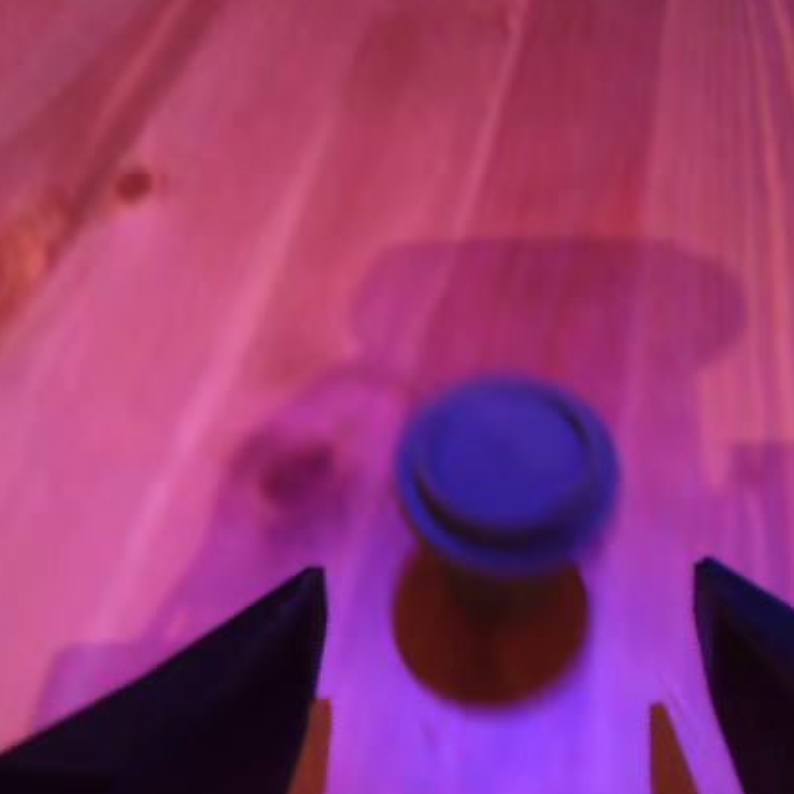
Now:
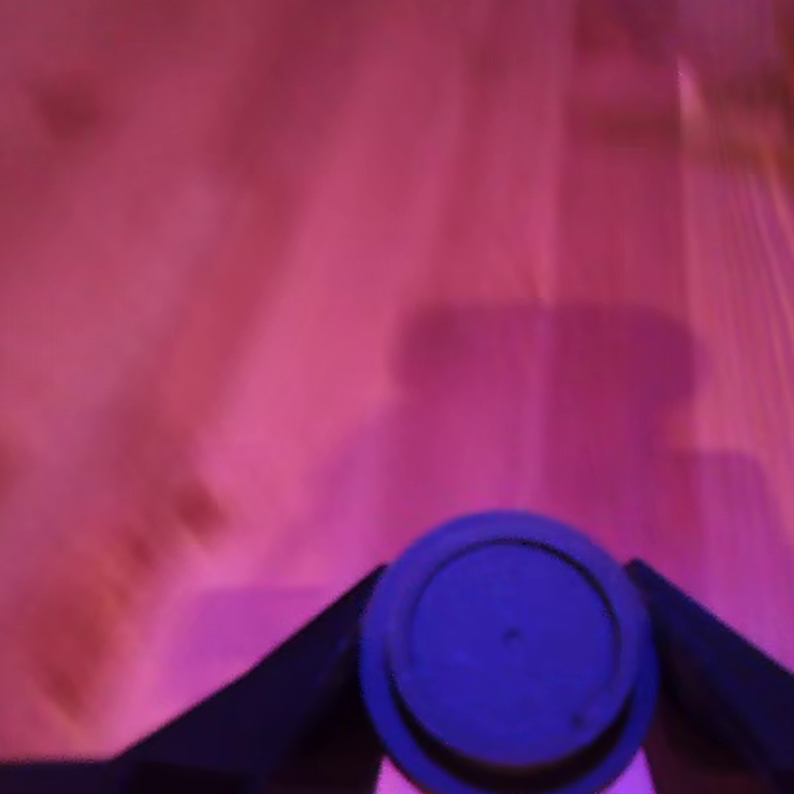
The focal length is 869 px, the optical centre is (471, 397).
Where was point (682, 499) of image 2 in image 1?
[625, 215]
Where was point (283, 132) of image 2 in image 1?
out of view
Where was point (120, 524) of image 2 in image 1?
[53, 188]
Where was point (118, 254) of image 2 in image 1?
out of view
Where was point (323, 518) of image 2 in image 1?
[260, 201]
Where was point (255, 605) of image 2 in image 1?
[182, 267]
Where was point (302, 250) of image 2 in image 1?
out of view
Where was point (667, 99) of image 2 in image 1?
out of view
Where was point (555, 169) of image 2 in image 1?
out of view
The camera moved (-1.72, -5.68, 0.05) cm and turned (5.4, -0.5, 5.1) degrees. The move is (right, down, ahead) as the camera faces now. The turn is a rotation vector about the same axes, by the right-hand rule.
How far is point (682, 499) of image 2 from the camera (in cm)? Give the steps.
Match in image 1: (625, 215)
Lens distortion: small
With the camera's turn undone = (625, 215) rotated by (-5.4, 0.5, -5.1) degrees = (617, 286)
Shift in y = 286 − 499 = -213 px
Pixels from centre = 286 − 397 = -111 px
Depth = (focal length × move down − pixels from centre × move ahead) ÷ shift = (869 × (-5.68) − (-111) × 0.05) ÷ (-213) = (-4935.92 − (-5.55)) ÷ (-213) = -4930.37 ÷ (-213) = 23.1 cm
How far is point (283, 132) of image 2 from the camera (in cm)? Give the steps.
Match in image 1: out of view, so can't triangulate
Depth by eye ≈ 35.2 cm
